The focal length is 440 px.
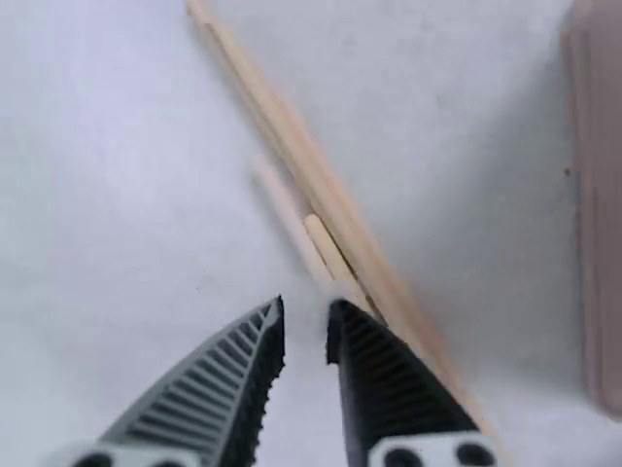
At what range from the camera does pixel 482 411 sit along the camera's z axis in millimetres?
143

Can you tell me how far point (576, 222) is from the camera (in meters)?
0.14

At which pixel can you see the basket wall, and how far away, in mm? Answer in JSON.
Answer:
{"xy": [598, 195], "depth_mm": 129}

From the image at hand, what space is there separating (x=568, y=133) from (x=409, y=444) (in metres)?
0.10

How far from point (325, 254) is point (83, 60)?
0.313 ft

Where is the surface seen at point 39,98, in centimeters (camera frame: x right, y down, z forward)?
(-8.5, -4.2, 13.7)

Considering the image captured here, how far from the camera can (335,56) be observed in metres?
0.13

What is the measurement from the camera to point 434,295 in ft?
0.45

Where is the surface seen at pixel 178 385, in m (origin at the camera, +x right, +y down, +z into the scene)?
(-0.028, 0.032, 0.094)

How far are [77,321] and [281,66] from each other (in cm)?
10.6

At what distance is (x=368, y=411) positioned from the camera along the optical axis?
8.9 centimetres

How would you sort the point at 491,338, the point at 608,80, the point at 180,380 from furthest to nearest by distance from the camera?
the point at 491,338
the point at 608,80
the point at 180,380

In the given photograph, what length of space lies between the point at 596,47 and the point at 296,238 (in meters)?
0.10

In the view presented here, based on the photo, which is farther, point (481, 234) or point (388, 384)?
point (481, 234)

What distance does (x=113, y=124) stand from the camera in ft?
0.45

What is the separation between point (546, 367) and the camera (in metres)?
0.14

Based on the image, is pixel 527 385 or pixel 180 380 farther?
pixel 527 385

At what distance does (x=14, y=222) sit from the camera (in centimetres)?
14.3
